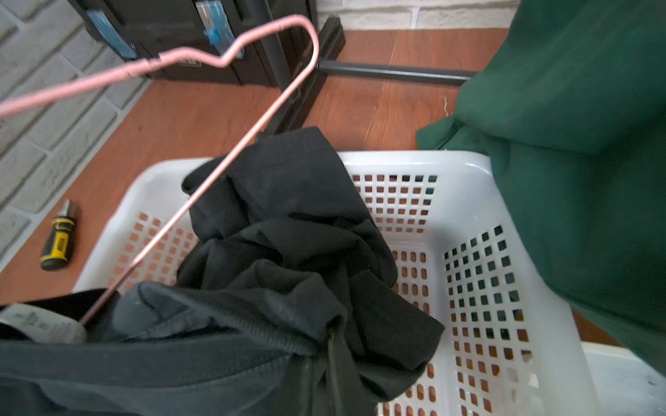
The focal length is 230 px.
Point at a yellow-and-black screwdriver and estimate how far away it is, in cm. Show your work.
Pixel: (59, 247)
Opposite edges: (51, 270), (72, 204)
Span in the image = √((72 − 51)² + (270 − 204)²) = 69 px
True span ≈ 11.2 cm
Depth = focal length × true span ÷ span in the image = 230 × 11.2 ÷ 69 = 37.3 cm
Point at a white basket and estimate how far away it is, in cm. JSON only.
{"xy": [507, 366], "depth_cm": 14.6}
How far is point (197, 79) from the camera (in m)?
0.482
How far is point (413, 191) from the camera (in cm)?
20.6
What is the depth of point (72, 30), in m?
0.468
